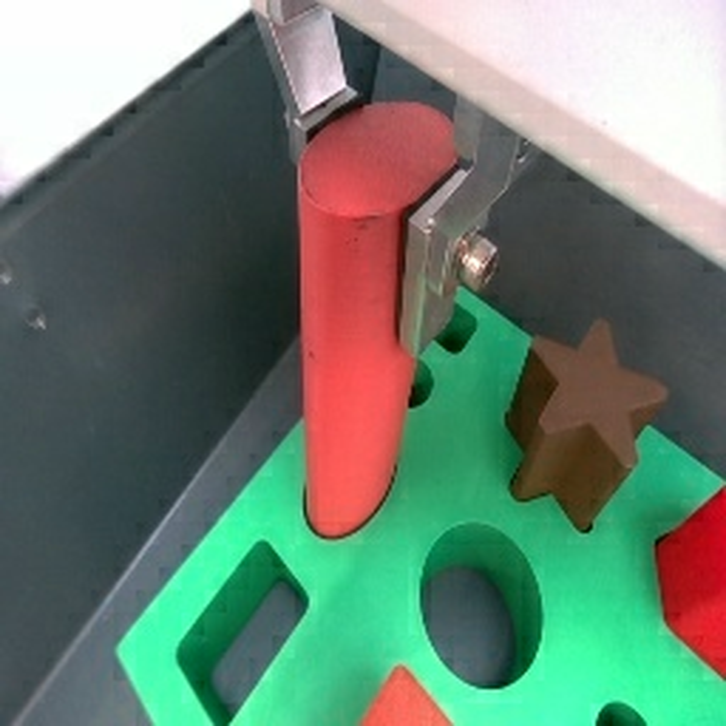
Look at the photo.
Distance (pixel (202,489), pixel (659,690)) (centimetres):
24.1
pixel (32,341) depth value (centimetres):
19.7
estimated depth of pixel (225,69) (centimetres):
23.6
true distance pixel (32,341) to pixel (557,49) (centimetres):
22.1
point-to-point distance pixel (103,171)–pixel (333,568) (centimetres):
17.4
